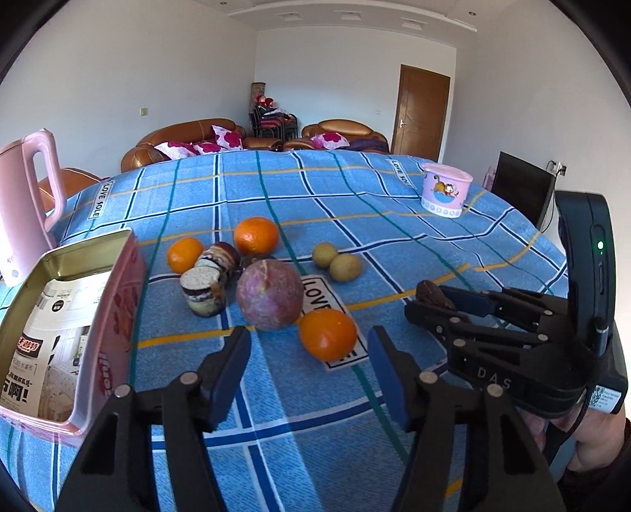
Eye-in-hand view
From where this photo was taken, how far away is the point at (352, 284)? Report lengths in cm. 21.9 centimeters
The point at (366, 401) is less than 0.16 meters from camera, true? yes
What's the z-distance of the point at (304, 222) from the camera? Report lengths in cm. 31.2 centimeters
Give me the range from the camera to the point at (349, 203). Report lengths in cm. 37.1 centimeters
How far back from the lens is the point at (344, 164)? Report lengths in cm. 44.4 centimeters
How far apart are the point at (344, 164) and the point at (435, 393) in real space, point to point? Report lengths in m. 0.458 meters
